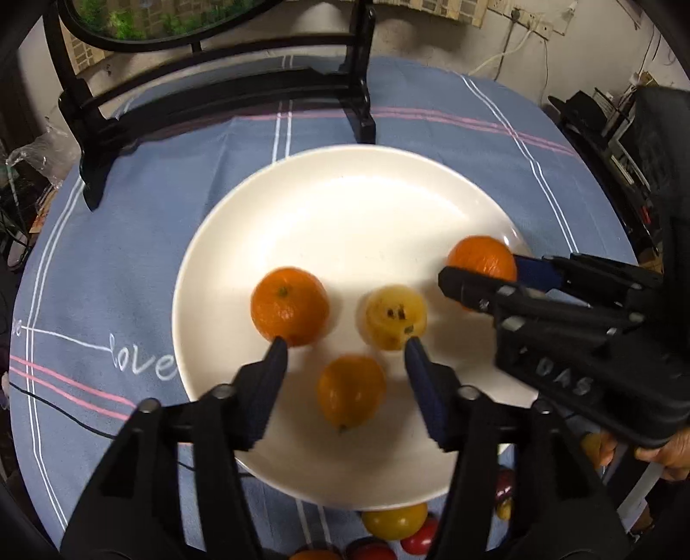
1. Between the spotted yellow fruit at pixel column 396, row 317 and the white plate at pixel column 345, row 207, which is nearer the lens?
the spotted yellow fruit
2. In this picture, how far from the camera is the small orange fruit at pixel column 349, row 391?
12.0 cm
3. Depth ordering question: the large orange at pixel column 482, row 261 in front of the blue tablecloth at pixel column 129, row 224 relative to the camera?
yes
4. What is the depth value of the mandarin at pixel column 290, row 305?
13.3 cm
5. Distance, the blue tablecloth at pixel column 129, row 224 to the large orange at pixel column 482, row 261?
28.7 cm
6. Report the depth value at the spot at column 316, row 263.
18.4 cm
